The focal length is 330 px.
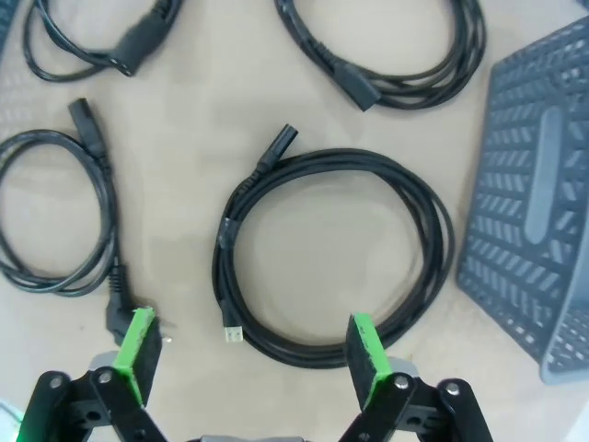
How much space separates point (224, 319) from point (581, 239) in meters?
0.227

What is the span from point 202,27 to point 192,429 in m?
0.341

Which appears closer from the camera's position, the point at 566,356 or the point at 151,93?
the point at 566,356

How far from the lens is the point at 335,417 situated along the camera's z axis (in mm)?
270

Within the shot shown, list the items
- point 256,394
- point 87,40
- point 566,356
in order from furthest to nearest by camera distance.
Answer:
point 256,394, point 87,40, point 566,356

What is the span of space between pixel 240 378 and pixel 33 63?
0.321 meters

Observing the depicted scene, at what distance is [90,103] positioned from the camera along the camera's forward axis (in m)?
0.209

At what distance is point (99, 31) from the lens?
0.198 m

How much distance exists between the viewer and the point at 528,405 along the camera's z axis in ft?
0.955

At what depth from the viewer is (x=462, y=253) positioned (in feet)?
0.795

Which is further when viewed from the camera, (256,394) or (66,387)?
(256,394)

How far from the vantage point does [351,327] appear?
5.10 inches

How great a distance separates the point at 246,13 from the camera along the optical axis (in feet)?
0.671

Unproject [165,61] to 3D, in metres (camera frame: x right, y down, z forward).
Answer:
(-0.093, -0.120, 0.208)

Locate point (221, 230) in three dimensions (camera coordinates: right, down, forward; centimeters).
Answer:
(-4.9, 0.1, 22.0)

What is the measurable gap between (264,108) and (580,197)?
0.200m

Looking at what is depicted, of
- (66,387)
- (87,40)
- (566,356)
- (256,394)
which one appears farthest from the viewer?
(256,394)

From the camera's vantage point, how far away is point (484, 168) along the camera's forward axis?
22.4 cm

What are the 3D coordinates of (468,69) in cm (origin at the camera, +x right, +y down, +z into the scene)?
(13.3, -12.2, 21.2)

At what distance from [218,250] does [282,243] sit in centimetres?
4.6

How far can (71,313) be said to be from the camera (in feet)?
0.784

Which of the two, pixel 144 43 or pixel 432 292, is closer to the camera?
pixel 144 43

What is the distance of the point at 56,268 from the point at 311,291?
8.41 inches
